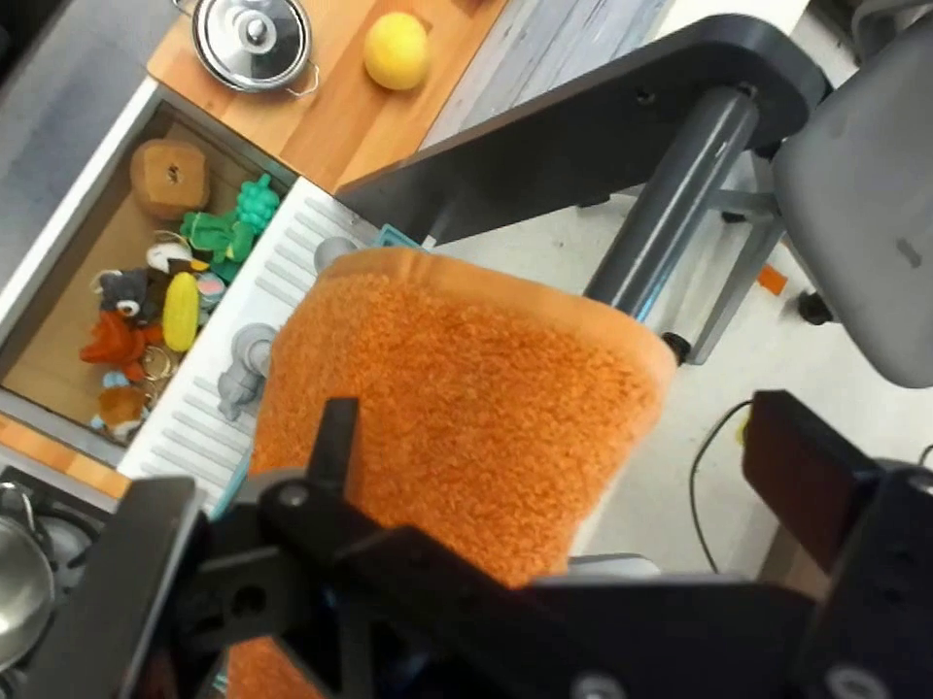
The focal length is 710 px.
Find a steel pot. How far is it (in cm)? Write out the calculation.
Location: (251, 32)
Edges: (195, 48), (310, 48)
Size in pixels = 310 - 195 = 115 px
Actual size ≈ 9.6 cm
Depth = focal length · actual size / size in pixels = 710 · 9.6 / 115 = 59.3 cm
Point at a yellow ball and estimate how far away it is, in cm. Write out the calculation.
Location: (397, 47)
Edges: (364, 51), (429, 51)
Size in pixels = 429 - 364 = 65 px
Actual size ≈ 5.8 cm
Depth = focal length · actual size / size in pixels = 710 · 5.8 / 65 = 63.4 cm
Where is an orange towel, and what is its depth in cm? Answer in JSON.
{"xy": [505, 377], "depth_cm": 21.5}
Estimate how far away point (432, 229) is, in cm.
58.0
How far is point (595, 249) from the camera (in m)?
1.39
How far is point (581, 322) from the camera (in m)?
0.21
